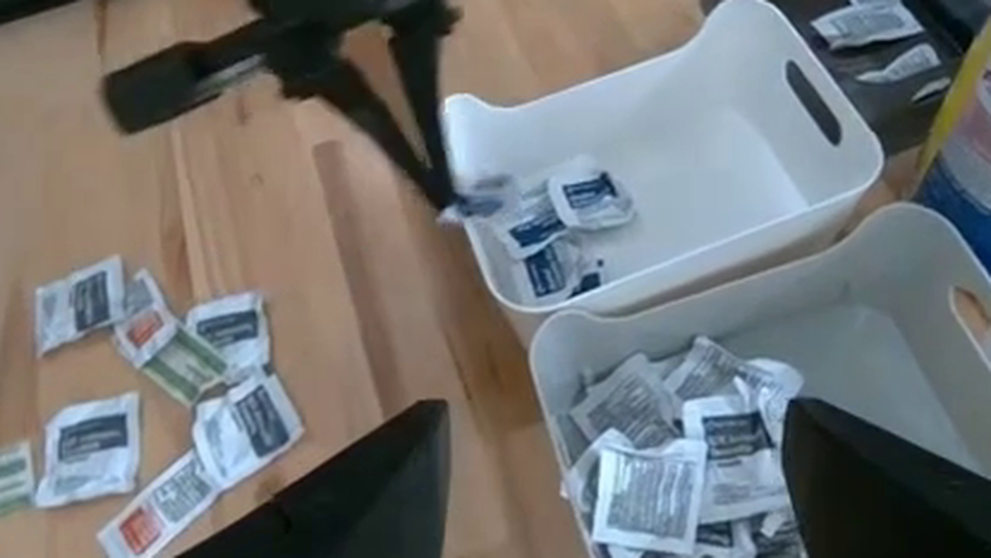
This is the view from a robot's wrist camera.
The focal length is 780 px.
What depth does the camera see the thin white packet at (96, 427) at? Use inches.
16.4 inches

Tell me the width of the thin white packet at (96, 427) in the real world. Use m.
0.051 meters

